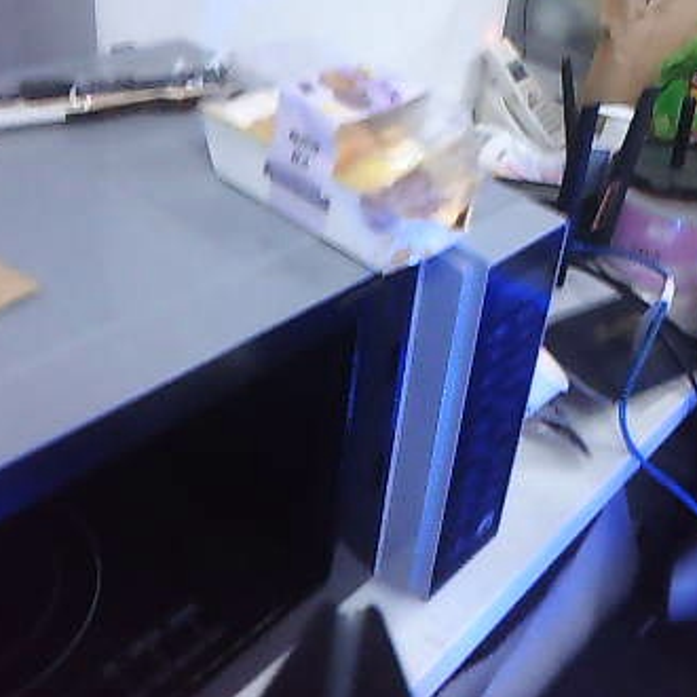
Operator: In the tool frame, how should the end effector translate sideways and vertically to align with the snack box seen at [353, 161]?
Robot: Go 3.5 cm to the left and 10.4 cm down.
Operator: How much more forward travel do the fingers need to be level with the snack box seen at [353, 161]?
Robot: Roughly 33.5 cm ahead of the tips.
